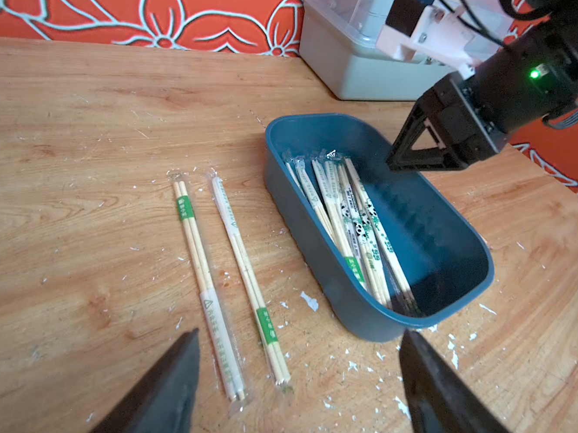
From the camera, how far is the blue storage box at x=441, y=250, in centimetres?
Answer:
Its depth is about 31.6 centimetres.
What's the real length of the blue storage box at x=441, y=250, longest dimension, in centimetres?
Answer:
My estimate is 23.5 centimetres.
